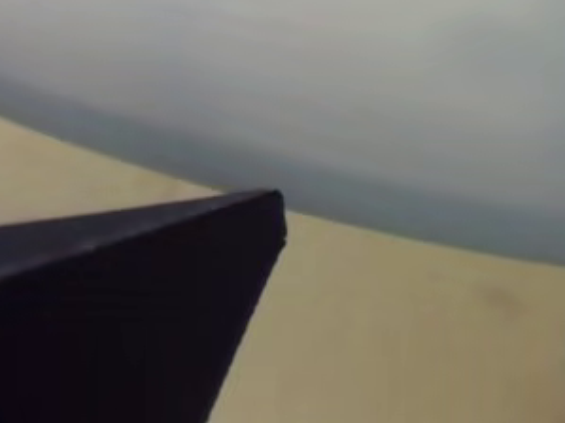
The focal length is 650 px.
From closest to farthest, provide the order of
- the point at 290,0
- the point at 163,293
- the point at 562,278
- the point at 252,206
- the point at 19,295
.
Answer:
1. the point at 19,295
2. the point at 163,293
3. the point at 252,206
4. the point at 562,278
5. the point at 290,0

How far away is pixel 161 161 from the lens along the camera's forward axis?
803 millimetres

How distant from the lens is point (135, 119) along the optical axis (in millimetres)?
765

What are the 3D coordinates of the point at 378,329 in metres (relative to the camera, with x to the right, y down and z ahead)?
(0.066, 0.088, 0.472)

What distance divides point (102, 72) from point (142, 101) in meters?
0.059

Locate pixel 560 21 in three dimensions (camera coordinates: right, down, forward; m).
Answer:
(0.215, -0.146, 0.456)

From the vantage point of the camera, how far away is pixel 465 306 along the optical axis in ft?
1.554

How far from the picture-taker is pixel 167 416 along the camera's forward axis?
86mm

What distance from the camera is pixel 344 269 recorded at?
51.1 centimetres

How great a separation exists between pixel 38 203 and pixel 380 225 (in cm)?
36.7

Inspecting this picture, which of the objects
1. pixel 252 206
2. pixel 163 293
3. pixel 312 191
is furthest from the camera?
pixel 312 191

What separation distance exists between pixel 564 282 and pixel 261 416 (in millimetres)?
250

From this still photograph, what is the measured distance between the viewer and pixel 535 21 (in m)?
0.465

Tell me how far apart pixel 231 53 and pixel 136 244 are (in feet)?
1.861

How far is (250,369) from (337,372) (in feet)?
0.202

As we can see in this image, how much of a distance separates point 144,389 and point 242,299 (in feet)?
0.095

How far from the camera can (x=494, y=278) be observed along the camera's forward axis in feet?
1.594

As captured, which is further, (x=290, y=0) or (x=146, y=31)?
(x=146, y=31)

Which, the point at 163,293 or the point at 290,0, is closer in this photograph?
the point at 163,293

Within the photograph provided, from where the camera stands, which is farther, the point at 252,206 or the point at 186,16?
the point at 186,16

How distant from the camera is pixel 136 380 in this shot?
0.259ft

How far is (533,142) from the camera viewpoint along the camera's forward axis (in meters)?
0.555

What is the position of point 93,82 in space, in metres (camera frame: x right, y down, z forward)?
(-0.232, -0.140, 0.753)
